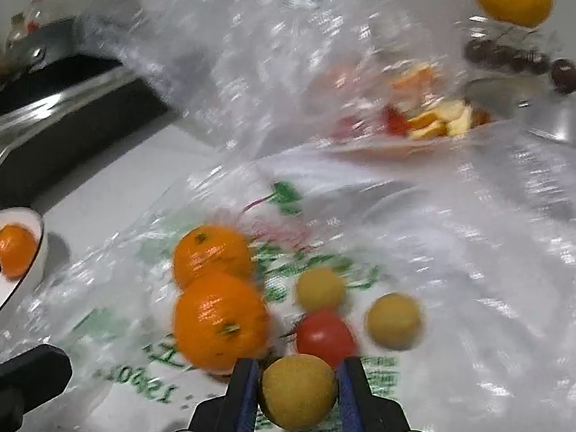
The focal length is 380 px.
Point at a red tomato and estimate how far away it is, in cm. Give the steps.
Location: (326, 337)
Edge pixels: (298, 324), (358, 350)
Apparent span = √((358 − 298)² + (350 − 324)²) = 65 px
Real span ≈ 2.9 cm
Depth = focal length × real span ÷ apparent span = 380 × 2.9 ÷ 65 = 17.0 cm
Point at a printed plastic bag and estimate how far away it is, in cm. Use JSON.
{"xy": [152, 377], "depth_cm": 17.6}
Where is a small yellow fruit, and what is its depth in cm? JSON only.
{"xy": [299, 394], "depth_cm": 10.8}
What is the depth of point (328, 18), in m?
0.269
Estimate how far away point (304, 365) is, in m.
0.115
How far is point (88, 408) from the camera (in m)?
0.162
